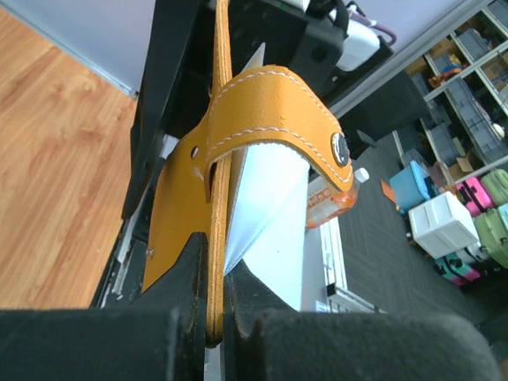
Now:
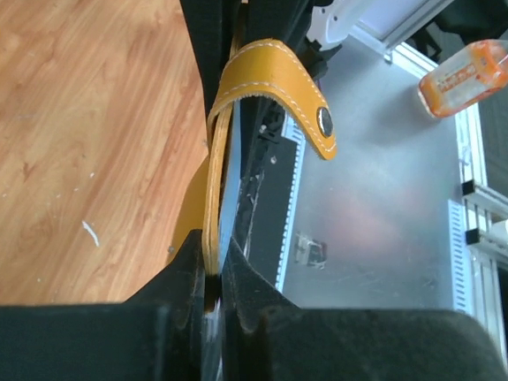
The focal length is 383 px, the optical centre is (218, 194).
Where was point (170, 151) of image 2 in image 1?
[63, 258]
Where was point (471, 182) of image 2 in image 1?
[333, 285]
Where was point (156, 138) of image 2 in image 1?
[51, 245]
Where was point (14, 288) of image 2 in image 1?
out of view
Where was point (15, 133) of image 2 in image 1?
out of view
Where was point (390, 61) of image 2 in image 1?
hidden
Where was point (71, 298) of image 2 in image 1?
out of view
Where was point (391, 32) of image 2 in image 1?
hidden
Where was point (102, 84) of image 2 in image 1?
[1, 192]
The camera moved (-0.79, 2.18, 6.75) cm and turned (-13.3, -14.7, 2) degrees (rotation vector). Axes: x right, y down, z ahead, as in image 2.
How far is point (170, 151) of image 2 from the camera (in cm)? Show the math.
Same point in image 1: (63, 258)
Lens distortion: small
With the camera's turn undone = (63, 258) rotated by (13.3, 14.7, -2) degrees = (171, 170)
Parallax in y = 170 - 151 = 19 px
Pixels from centre = 170 - 194 = -24 px
Depth = (focal length × move down - pixels from centre × move ahead) / parallax = (383 × 2.18 - (-24) × 6.75) / 19 = (834.94 - (-162)) / 19 = 996.94 / 19 = 52.5 cm
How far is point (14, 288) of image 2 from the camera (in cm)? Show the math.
Same point in image 1: out of view, so can't triangulate
Depth by eye ≈ 38.4 cm
